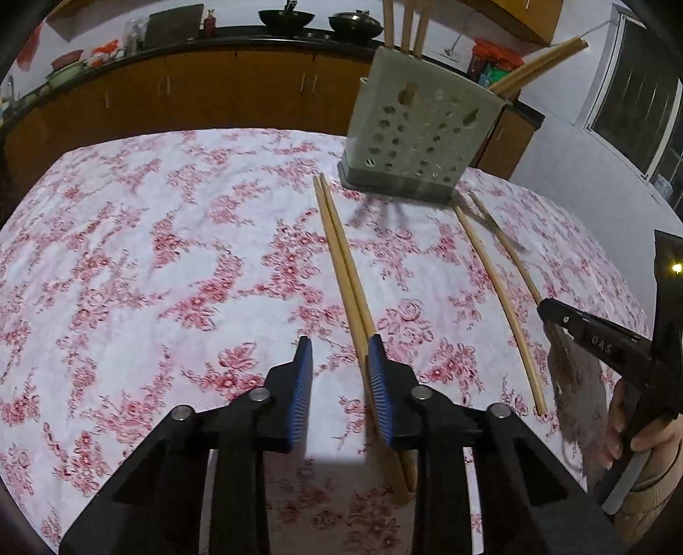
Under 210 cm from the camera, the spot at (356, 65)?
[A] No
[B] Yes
B
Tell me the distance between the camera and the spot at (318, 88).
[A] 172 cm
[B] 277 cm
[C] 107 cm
C
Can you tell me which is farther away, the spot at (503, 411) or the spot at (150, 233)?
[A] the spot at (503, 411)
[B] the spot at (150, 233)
B
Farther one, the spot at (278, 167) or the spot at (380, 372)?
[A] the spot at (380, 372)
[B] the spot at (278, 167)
B
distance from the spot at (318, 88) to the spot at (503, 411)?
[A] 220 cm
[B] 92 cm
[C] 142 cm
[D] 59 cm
C
